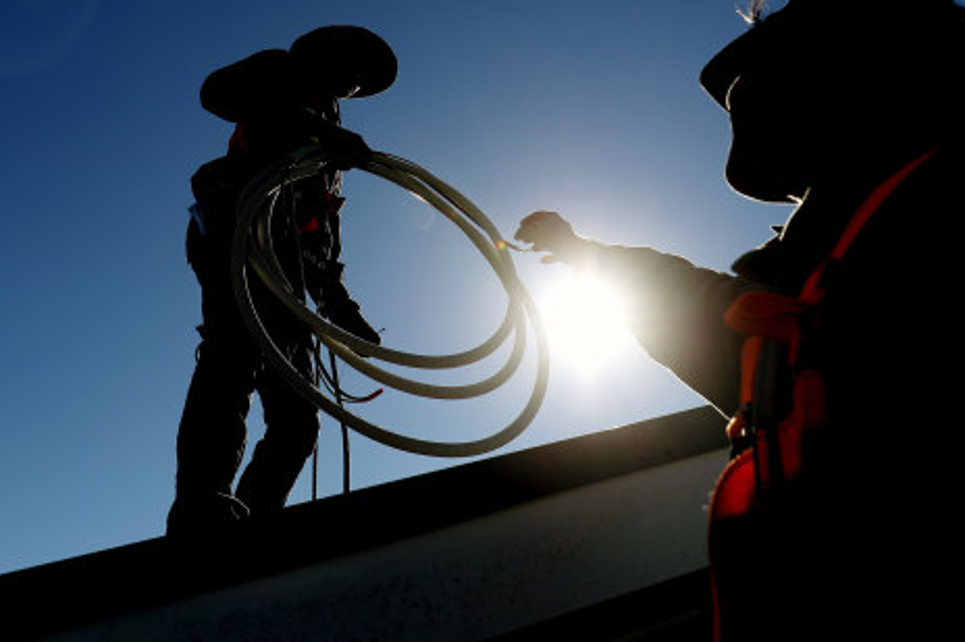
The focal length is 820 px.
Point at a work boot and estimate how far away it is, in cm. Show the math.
Position in the image: (204, 516)
Endpoints: (169, 522), (246, 510)
Size in the image = sqrt((246 - 169)^2 + (522 - 510)^2) = 78 px
Real size: about 26.0 cm
Distance from the camera = focal length * real size / size in the image = 820 * 26.0 / 78 = 273.3 cm
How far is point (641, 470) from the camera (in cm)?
261.8
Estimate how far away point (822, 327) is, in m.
1.332
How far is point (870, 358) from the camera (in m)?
1.270
